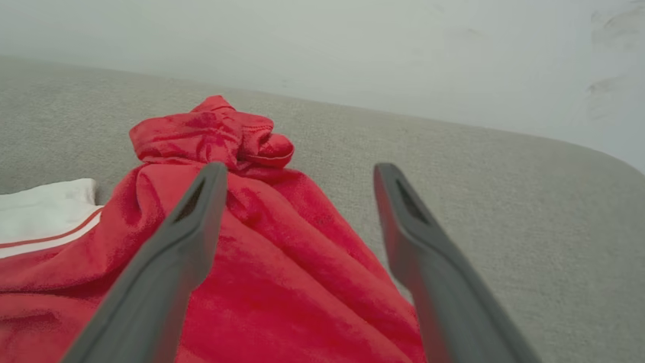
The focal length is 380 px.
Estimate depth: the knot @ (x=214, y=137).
About 27.3cm.

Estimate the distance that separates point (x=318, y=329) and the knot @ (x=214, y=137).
About 15.1cm.

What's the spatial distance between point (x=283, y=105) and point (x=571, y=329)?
About 34.1cm.

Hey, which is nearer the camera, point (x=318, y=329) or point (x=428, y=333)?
Point (x=428, y=333).

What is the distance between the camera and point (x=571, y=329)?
About 25.7cm.

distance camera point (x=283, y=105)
About 44.8cm.

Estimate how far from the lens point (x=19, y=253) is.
About 20.8cm.

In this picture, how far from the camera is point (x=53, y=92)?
About 41.2cm.

